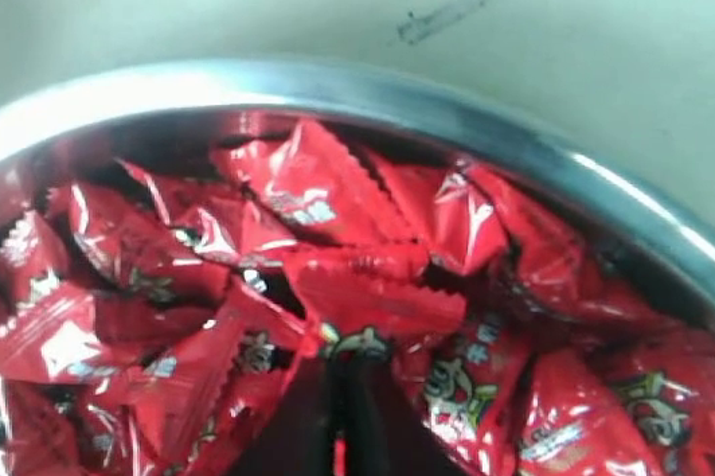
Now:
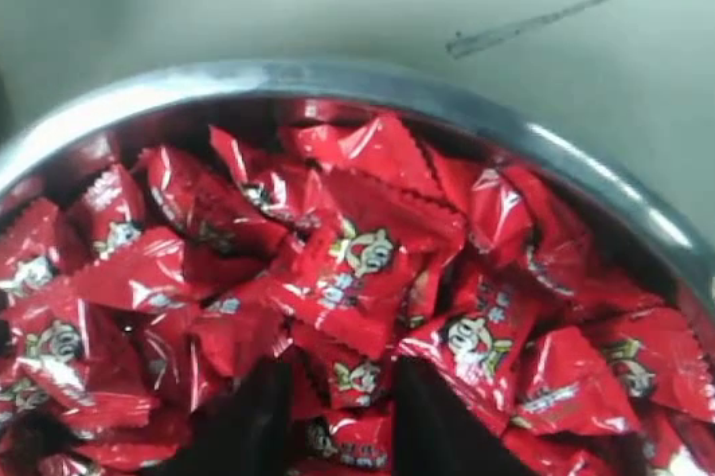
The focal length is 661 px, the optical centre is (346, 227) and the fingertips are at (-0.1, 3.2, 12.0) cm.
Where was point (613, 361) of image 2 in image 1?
[632, 401]
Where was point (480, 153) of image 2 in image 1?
[435, 157]
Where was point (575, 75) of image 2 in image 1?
[559, 49]
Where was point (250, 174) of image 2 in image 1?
[173, 213]
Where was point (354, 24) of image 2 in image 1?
[288, 17]
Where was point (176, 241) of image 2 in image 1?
[83, 298]
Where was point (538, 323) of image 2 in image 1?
[530, 362]
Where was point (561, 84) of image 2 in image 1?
[542, 61]
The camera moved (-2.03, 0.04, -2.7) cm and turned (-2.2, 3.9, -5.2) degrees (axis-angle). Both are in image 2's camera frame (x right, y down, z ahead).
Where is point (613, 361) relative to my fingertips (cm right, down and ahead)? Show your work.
Same point in image 1: (632, 401)
Lens distortion: small
Without the rotation = (632, 401) rotated by (2.2, -3.9, 5.2) degrees = (563, 392)
Disparity in x = 563 - 613 = -50 px
Pixels from centre = 563 - 346 = 217 px
Depth = (focal length * move right - pixels from centre * move ahead) / disparity = (661 * (-2.03) - 217 * (-2.7)) / (-50) = (-1341.83 - (-585.9)) / (-50) = -755.93 / (-50) = 15.1 cm
Right of the camera = (x - centre x) * depth / focal length = (613 - 346) * 15.1 / 661 = 6.1 cm
Down from the camera = (y - centre y) * depth / focal length = (361 - 227) * 15.1 / 661 = 3.1 cm
From the fingertips = (right, down, depth) - fingertips = (6.1, 3.1, 15.1) - (-0.1, 3.2, 12.0) = (6.2, -0.1, 3.1) cm
Would the fingertips close on that exact spot? no
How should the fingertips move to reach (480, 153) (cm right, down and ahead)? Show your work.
Same point in image 1: (435, 157)
Lens distortion: small
Without the rotation = (435, 157) rotated by (2.2, -3.9, 5.2) degrees = (397, 138)
Disparity in x = 397 - 480 = -83 px
Pixels from centre = 397 - 346 = 51 px
Depth = (focal length * move right - pixels from centre * move ahead) / disparity = (661 * (-2.03) - 51 * (-2.7)) / (-83) = (-1341.83 - (-137.7)) / (-83) = -1204.13 / (-83) = 14.5 cm
Right of the camera = (x - centre x) * depth / focal length = (480 - 346) * 14.5 / 661 = 2.9 cm
Down from the camera = (y - centre y) * depth / focal length = (153 - 227) * 14.5 / 661 = -1.6 cm
From the fingertips = (right, down, depth) - fingertips = (2.9, -1.6, 14.5) - (-0.1, 3.2, 12.0) = (3.0, -4.8, 2.5) cm
Would the fingertips close on that exact spot? no
